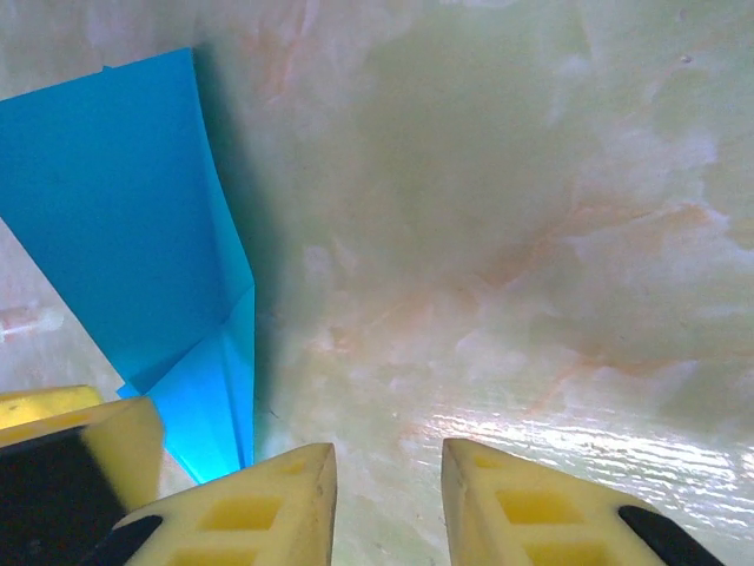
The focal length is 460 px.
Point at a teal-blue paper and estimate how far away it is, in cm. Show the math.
Location: (113, 201)
Endpoints: (80, 79), (186, 468)
Size in the image = sqrt((186 - 80)**2 + (468 - 79)**2) = 403 px
Physical size ~ 15.4 cm
Depth = focal length * physical size / size in the image = 460 * 15.4 / 403 = 17.6 cm
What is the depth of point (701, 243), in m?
0.093
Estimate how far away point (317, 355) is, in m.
0.165
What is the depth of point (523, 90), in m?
0.107
